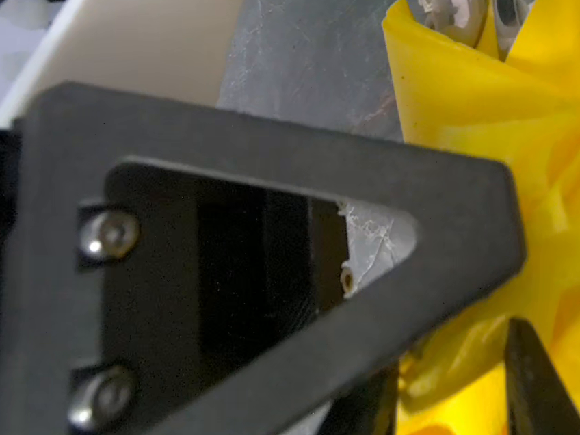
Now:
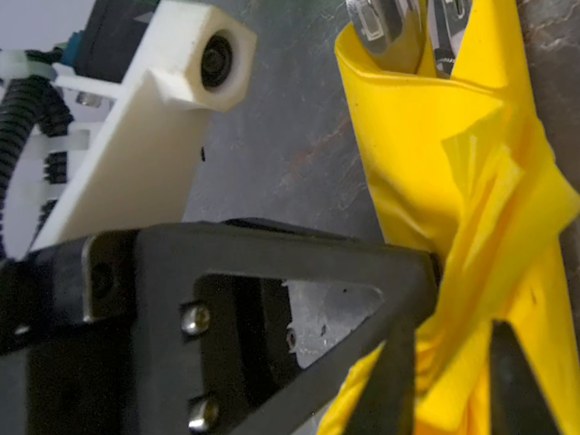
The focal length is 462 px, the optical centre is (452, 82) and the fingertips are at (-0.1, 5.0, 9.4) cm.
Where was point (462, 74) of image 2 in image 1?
[526, 53]
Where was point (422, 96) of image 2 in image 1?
[477, 74]
